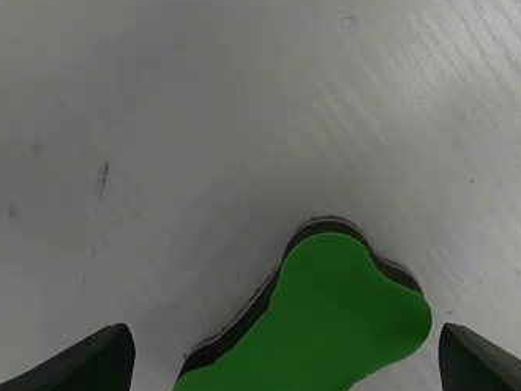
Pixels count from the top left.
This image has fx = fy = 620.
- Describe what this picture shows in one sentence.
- A green, bone-like shape with a dark edge lies on a scratched grey surface, partly cut off by the bottom of the picture, with a black gripper finger at each lower corner.
- The spot at (303, 350): nearer than 2.8 cm to the end effector's fingertips?
- Yes.
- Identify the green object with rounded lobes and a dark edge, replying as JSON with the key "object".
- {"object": "flat bone-shaped piece"}
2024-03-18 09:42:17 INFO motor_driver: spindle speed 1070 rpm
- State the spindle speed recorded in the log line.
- The recorded spindle speed is 1070 rpm.
